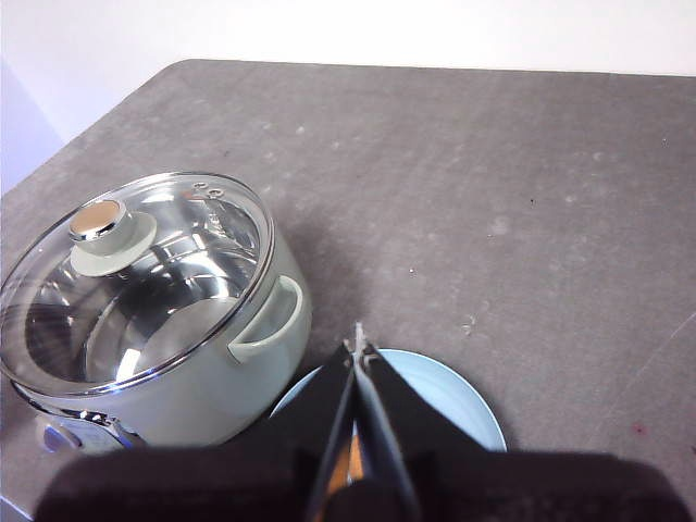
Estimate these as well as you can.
farther one between the plate at x=457, y=396 and the spot at pixel x=477, y=281 - the spot at pixel x=477, y=281
estimated depth of the spot at pixel x=339, y=70 - 87cm
farther item, the spot at pixel x=82, y=360 vs the spot at pixel x=389, y=429 - the spot at pixel x=82, y=360
the spot at pixel x=218, y=94 range from camera - 89cm
distance from the spot at pixel x=477, y=281 to the plate at x=457, y=396 - 14cm
depth at the spot at pixel x=579, y=297 - 46cm
